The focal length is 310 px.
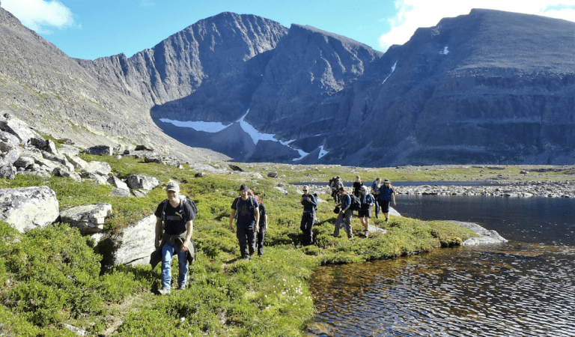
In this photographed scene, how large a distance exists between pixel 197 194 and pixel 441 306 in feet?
76.2

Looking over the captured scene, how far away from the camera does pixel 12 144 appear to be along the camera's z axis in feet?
70.2

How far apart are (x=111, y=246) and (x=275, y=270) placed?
6.59 metres

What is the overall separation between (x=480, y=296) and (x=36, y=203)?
1643 centimetres

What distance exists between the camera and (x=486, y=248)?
2092 cm

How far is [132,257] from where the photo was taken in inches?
433

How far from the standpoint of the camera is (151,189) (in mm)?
27047

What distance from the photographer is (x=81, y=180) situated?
1988 centimetres

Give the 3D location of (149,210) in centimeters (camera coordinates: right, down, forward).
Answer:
(-552, 166, 1250)

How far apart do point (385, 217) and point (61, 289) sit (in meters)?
21.8

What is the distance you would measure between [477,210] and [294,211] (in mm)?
33414

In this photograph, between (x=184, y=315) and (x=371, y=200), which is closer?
(x=184, y=315)

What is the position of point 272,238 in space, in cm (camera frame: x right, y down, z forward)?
(-96, 438, 1958)

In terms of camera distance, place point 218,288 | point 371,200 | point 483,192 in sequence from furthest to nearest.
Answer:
point 483,192, point 371,200, point 218,288

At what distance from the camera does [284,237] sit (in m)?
19.8

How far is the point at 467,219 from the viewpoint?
3744 cm

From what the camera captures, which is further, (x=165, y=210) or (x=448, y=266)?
(x=448, y=266)

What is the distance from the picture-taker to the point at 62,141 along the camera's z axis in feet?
151

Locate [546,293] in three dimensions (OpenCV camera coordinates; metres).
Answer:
(10.55, 5.10, 12.73)

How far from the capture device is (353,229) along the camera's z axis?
22219 millimetres

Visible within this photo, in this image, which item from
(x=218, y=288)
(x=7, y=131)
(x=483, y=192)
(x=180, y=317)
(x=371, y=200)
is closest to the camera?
(x=180, y=317)

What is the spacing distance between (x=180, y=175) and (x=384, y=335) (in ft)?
110
